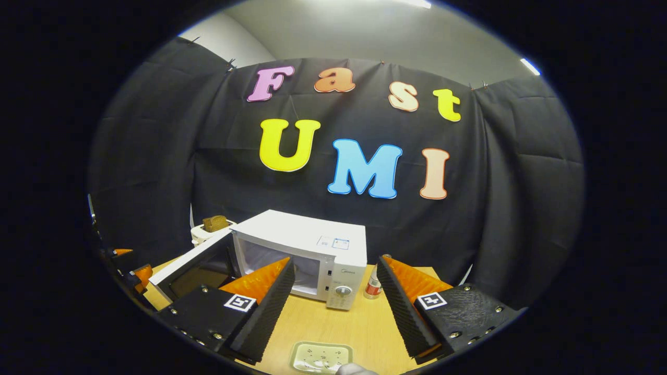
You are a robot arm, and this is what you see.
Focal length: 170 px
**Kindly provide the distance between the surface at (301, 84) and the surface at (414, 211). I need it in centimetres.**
approximately 102.0 centimetres

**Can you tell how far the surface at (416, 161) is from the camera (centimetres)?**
approximately 77.2 centimetres

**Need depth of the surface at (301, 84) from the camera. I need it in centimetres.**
approximately 79.8 centimetres

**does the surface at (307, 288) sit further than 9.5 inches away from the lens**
yes

